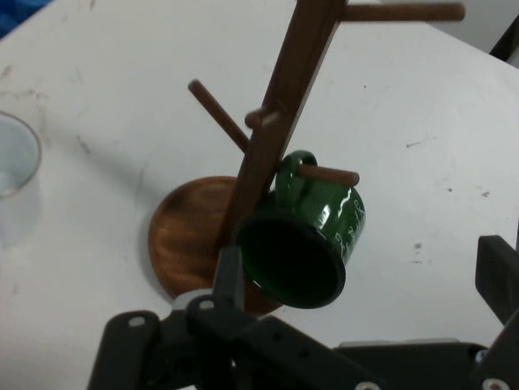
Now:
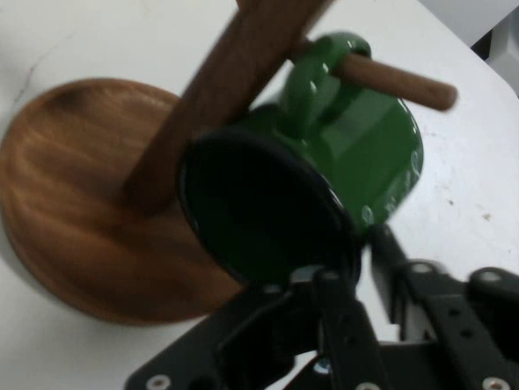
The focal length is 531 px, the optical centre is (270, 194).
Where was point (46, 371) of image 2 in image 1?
hidden
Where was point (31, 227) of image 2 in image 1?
[172, 278]
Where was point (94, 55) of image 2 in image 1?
[182, 168]
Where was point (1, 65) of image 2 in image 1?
[136, 193]
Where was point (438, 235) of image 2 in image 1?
[439, 219]
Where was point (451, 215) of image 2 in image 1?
[451, 201]
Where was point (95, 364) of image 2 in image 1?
hidden
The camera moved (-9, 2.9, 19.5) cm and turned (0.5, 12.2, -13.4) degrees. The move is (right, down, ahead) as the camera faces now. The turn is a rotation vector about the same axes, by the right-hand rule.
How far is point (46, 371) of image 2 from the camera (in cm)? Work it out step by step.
Match in image 1: hidden, so can't triangulate
Depth by eye ≈ 21.8 cm
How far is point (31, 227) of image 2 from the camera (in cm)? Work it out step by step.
Match in image 1: (172, 278)
Lens distortion: small
Corrected for the turn = (172, 278) rotated by (-0.5, -12.2, 13.4) degrees = (30, 248)
Parallax in y = 248 - 227 = 21 px
Pixels from centre = 248 - 194 = 54 px
Depth = (focal length · move down - pixels from centre · move ahead) / parallax = (531 · 2.9 - 54 · 19.5) / 21 = (1539.9 - 1053) / 21 = 486.9 / 21 = 23.2 cm
